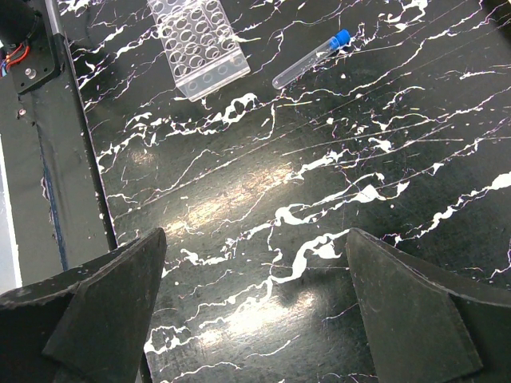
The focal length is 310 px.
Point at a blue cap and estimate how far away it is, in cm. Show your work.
Position in the image: (341, 39)
Edge pixels: (332, 48), (348, 32)
Span in the image = √((348 − 332)² + (48 − 32)²) = 23 px
Actual span ≈ 2.1 cm
Distance = focal length × actual span ÷ span in the image = 310 × 2.1 ÷ 23 = 28.3 cm
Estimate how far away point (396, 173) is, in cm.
27.4
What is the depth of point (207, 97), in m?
0.347
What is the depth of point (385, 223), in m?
0.268
